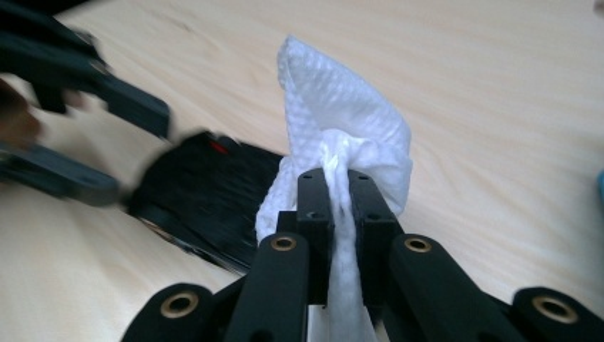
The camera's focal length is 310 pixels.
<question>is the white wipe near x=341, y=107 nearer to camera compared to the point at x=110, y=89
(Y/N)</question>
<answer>Y</answer>
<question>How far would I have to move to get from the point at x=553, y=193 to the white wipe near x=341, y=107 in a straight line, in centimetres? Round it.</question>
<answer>15 centimetres</answer>
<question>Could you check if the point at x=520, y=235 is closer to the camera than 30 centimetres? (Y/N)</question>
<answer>Y</answer>
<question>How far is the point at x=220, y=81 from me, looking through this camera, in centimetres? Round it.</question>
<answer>28 centimetres</answer>
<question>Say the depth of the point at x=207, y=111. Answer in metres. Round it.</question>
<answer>0.26 metres</answer>
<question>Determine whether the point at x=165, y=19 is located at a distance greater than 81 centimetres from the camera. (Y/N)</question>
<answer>N</answer>
